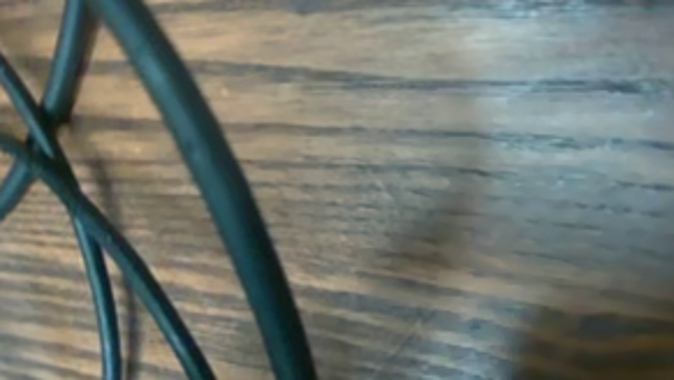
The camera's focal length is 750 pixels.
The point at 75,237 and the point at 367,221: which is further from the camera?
point at 75,237
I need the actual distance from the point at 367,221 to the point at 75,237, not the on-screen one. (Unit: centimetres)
5.9
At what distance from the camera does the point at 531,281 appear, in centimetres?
10.1
